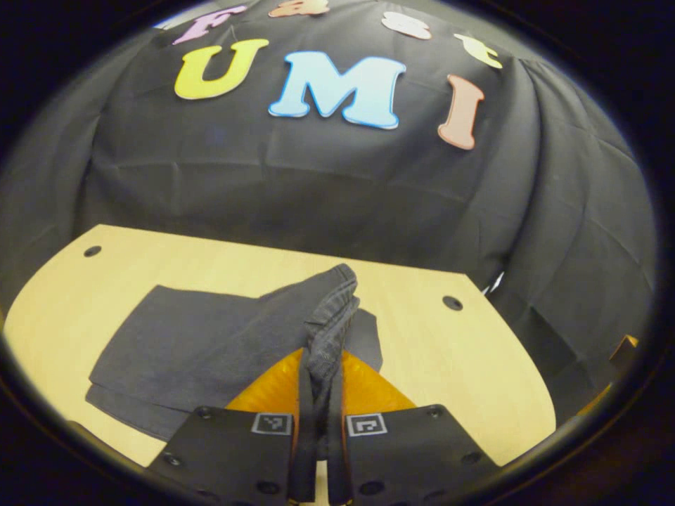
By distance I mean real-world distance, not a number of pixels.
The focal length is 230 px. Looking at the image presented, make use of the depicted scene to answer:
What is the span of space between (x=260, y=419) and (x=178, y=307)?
33.2 cm

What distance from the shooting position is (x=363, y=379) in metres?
0.10

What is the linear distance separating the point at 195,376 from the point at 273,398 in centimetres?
19.2

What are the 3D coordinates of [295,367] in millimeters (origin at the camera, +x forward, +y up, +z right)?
(115, -78, -23)

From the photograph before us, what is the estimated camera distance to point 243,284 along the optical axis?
42.0 centimetres

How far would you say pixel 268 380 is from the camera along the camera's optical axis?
9.6cm

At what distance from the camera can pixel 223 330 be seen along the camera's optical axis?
0.27m

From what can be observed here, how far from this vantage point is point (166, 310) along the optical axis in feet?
0.90

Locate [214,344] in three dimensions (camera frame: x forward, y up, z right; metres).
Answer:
(0.240, -0.140, -0.161)

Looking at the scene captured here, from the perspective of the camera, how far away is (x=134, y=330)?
0.21m

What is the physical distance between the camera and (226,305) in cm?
32.2

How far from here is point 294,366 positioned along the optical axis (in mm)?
116

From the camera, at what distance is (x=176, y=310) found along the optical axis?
0.28 m

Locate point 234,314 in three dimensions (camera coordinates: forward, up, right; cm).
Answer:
(30.4, -10.8, -15.7)
